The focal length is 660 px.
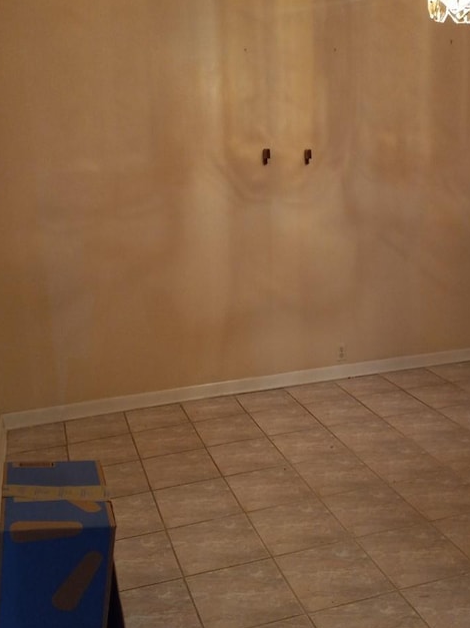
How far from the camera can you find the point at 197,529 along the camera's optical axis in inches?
108

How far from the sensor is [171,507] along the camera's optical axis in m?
2.93

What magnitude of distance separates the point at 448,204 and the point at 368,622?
117 inches

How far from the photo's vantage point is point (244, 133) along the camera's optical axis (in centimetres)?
387

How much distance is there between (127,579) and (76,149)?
2259 millimetres

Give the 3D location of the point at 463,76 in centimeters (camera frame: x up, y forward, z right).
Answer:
(154, 420, 148)

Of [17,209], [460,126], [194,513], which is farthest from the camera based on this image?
[460,126]

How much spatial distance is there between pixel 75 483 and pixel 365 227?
9.50 ft

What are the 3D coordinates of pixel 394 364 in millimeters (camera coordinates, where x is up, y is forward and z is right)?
(-341, 4513, 1093)

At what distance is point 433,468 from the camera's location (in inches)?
124

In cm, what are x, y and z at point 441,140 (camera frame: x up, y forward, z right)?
(113, 426, 135)

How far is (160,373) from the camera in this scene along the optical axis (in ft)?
13.3

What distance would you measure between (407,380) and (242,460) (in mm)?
1532

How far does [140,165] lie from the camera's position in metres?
3.74

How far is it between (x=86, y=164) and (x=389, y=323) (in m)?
2.22

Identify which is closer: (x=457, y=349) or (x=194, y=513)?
(x=194, y=513)

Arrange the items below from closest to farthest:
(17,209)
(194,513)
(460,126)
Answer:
1. (194,513)
2. (17,209)
3. (460,126)

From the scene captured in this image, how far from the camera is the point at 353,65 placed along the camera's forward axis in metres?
3.98

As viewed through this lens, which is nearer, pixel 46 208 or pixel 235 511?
pixel 235 511

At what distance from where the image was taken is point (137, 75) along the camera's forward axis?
363 cm

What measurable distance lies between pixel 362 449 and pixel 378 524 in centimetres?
69

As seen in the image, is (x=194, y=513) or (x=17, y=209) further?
(x=17, y=209)

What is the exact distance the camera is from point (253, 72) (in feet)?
12.5
